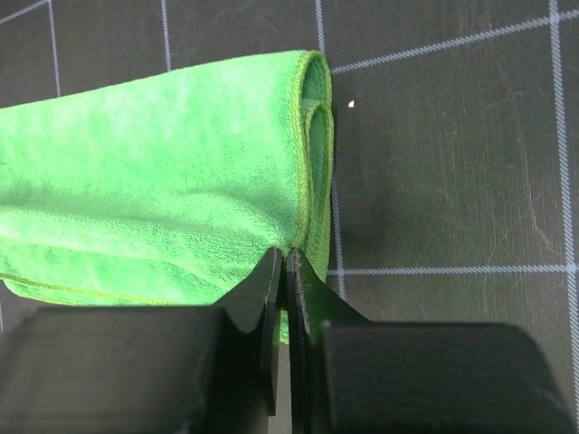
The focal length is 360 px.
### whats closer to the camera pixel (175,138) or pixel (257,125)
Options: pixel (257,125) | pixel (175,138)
pixel (257,125)

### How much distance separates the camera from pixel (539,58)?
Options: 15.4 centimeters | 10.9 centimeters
15.4 centimeters

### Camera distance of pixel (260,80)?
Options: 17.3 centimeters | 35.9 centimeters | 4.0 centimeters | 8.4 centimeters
17.3 centimeters

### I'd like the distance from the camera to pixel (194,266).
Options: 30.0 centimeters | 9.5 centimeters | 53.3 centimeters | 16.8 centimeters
16.8 centimeters

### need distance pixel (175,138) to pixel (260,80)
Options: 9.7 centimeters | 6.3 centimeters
6.3 centimeters

